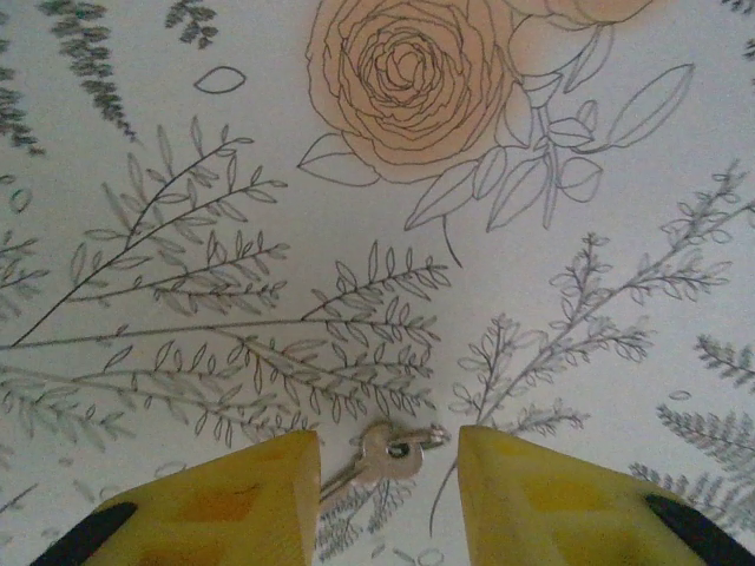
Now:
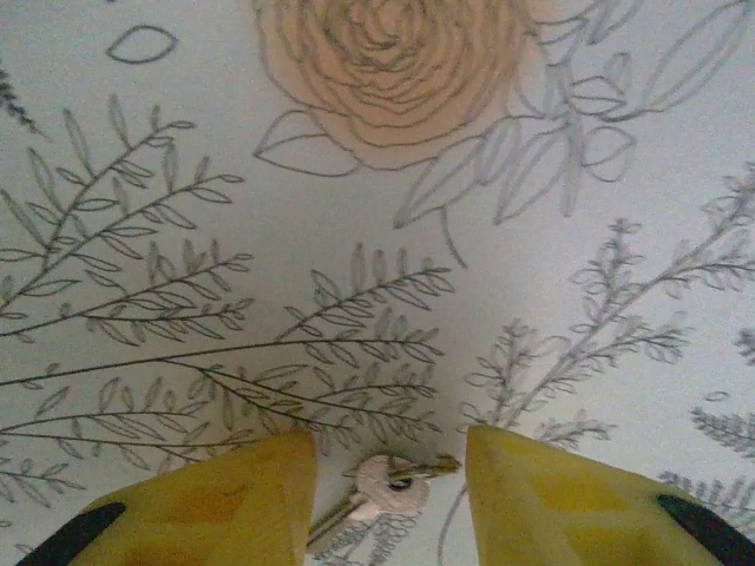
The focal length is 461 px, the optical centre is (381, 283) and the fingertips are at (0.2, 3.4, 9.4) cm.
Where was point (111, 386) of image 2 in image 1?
[166, 348]
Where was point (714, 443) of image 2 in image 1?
[678, 439]
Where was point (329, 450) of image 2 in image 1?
[339, 418]
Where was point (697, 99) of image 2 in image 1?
[654, 138]
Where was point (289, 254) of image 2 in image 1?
[319, 246]
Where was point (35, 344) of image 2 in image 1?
[111, 308]
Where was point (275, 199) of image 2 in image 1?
[310, 202]
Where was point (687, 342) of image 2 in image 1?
[651, 343]
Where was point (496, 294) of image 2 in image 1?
[486, 290]
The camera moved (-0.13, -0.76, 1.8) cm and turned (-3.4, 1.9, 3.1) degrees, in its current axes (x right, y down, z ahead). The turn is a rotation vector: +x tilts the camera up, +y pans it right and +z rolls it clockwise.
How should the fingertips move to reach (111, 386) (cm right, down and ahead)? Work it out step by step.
Same point in image 1: (166, 348)
Lens distortion: small
Corrected for the turn = (166, 348) rotated by (3.4, -1.9, -3.1) degrees = (152, 333)
Disparity in y = 333 - 386 = -53 px
Pixels from centre = 333 - 283 = 50 px
Depth = (focal length * move down - pixels from centre * move ahead) / disparity = (461 * (-0.76) - 50 * 1.8) / (-53) = (-350.36 - 90) / (-53) = -440.36 / (-53) = 8.3 cm
Right of the camera = (x - centre x) * depth / focal length = (111 - 381) * 8.3 / 461 = -4.9 cm
Down from the camera = (y - centre y) * depth / focal length = (386 - 283) * 8.3 / 461 = 1.9 cm
From the fingertips = (right, down, depth) - fingertips = (-4.9, 1.9, 8.3) - (0.2, 3.4, 9.4) = (-5.1, -1.5, -1.1) cm
Between the fingers? no
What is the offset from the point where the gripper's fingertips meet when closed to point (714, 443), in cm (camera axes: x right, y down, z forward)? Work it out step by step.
Same point in image 1: (678, 439)
Lens distortion: small
Corrected for the turn = (678, 439) rotated by (3.4, -1.9, -3.1) degrees = (659, 391)
Disparity in x = 659 - 714 = -55 px
Pixels from centre = 659 - 381 = 278 px
Depth = (focal length * move right - pixels from centre * move ahead) / disparity = (461 * (-0.13) - 278 * 1.8) / (-55) = (-59.93 - 500.4) / (-55) = -560.33 / (-55) = 10.2 cm
Right of the camera = (x - centre x) * depth / focal length = (714 - 381) * 10.2 / 461 = 7.4 cm
Down from the camera = (y - centre y) * depth / focal length = (443 - 283) * 10.2 / 461 = 3.5 cm
From the fingertips = (right, down, depth) - fingertips = (7.4, 3.5, 10.2) - (0.2, 3.4, 9.4) = (7.2, 0.1, 0.8) cm
Between the fingers? no
